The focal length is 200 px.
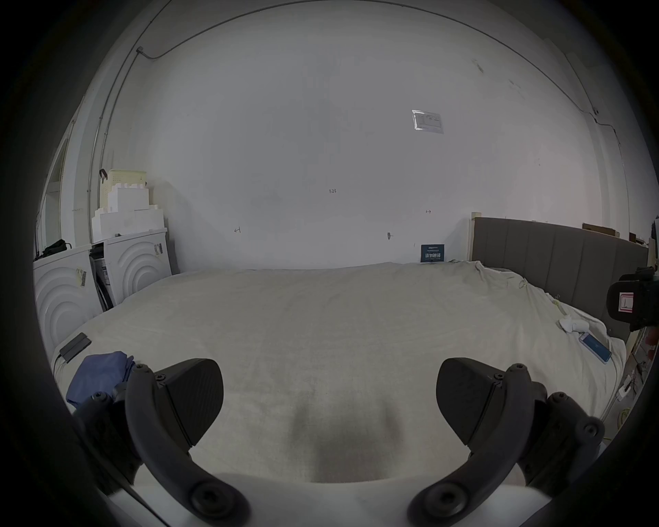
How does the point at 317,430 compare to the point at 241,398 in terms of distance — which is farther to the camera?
the point at 241,398

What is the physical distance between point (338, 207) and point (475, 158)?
1.069 metres

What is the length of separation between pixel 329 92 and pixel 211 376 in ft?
4.761

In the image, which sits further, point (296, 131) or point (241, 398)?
point (296, 131)

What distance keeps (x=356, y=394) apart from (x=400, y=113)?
56.56 inches

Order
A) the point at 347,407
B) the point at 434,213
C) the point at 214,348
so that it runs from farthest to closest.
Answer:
the point at 434,213
the point at 214,348
the point at 347,407

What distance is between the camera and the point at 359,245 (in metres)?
1.173

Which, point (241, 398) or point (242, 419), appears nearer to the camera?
point (242, 419)

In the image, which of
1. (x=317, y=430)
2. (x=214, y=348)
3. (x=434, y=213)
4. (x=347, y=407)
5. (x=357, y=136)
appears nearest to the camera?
(x=317, y=430)

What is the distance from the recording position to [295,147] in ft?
3.423

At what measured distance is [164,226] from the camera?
46.73 inches

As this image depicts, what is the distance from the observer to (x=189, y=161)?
1065 millimetres

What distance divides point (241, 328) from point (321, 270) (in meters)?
0.627

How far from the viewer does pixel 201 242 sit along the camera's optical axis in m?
1.207

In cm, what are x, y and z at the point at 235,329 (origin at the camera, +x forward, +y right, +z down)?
(48.9, -26.8, 18.3)

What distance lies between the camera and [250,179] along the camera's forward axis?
1100 mm

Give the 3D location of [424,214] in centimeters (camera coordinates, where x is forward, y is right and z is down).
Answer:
(111.2, 59.4, -31.6)

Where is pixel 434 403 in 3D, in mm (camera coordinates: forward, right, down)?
(247, 180, 239)

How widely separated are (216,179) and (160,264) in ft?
2.348

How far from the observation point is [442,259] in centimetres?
116.9

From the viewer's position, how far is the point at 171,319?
1.669 feet

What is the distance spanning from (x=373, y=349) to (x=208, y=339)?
42.7 centimetres

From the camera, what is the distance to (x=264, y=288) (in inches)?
32.20
